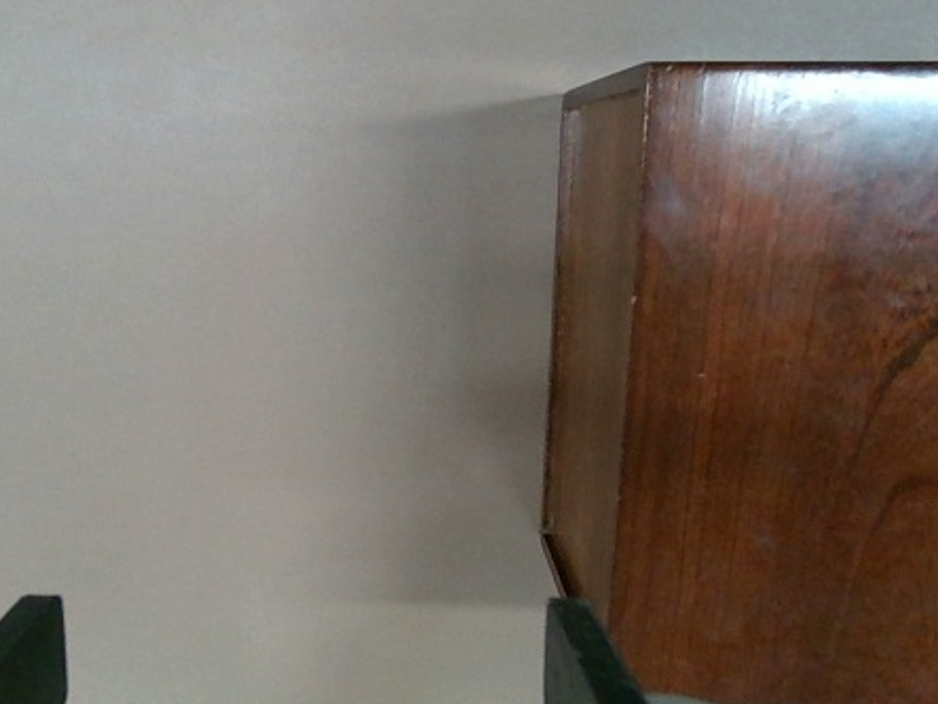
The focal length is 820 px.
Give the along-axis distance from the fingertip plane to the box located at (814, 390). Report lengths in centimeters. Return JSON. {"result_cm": 24.7}
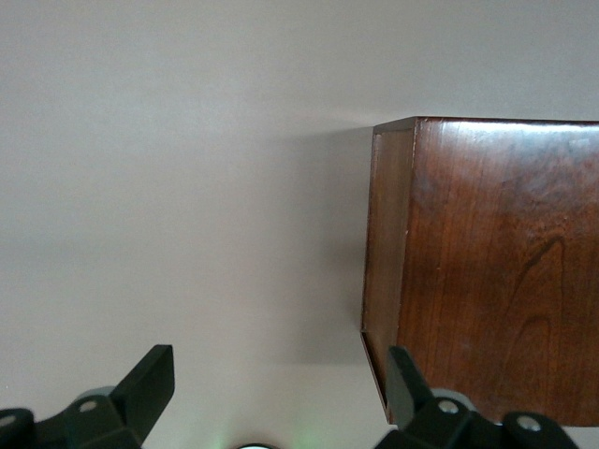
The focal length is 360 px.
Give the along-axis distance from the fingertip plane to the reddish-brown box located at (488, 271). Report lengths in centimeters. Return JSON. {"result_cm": 21.4}
